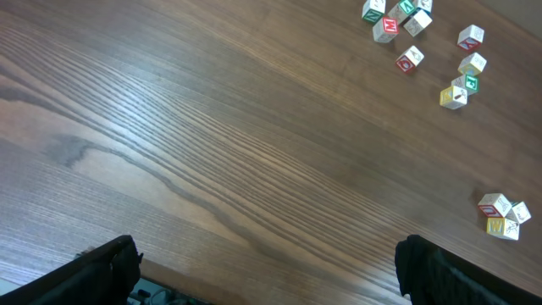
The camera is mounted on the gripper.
range to the spot at 104,258 = 7.7 cm
the spot at 506,183 distance from viewpoint = 50.4 cm
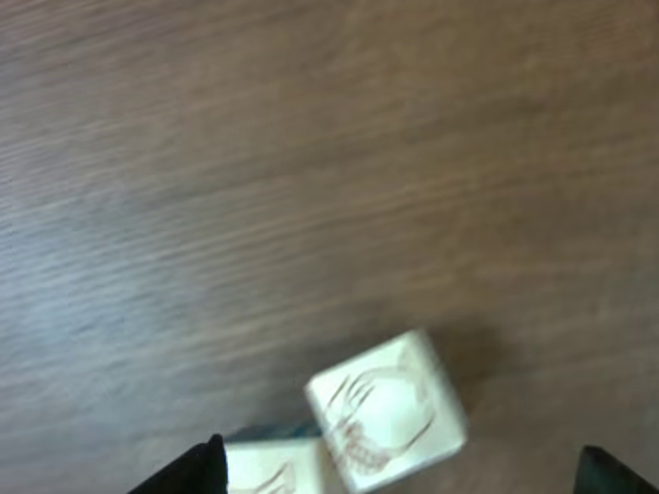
range to the spot at 179,261 = 18.4 cm
the spot at 575,419 distance from viewpoint = 15.1 cm
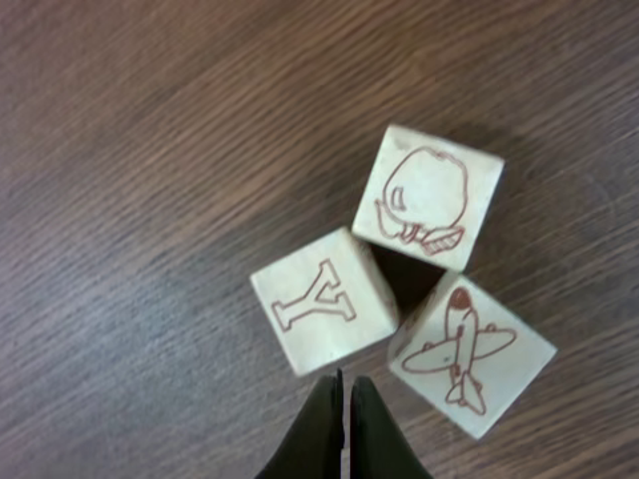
range to the spot at 479,155 = 10.2 cm
the spot at 465,387 distance from viewpoint = 10.5 cm
